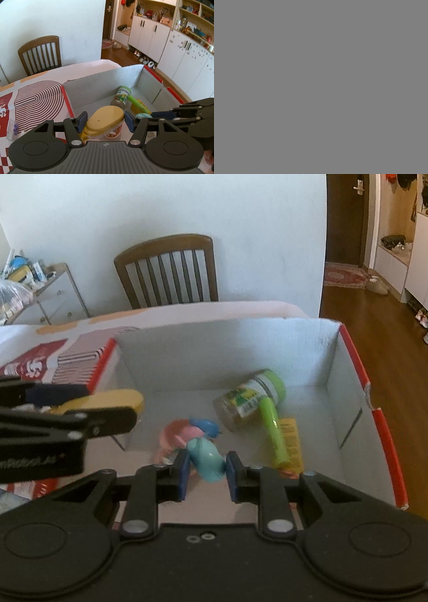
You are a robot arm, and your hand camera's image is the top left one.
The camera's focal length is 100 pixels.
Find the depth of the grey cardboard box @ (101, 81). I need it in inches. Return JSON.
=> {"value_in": 11.5}
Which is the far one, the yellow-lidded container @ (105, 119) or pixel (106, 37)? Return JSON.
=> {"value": "pixel (106, 37)"}
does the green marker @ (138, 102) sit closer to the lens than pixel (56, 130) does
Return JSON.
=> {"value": false}
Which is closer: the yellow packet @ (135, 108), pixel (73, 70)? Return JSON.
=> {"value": "yellow packet @ (135, 108)"}
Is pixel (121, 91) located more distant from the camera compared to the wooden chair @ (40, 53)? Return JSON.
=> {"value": false}
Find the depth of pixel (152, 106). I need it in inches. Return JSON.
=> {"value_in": 13.5}
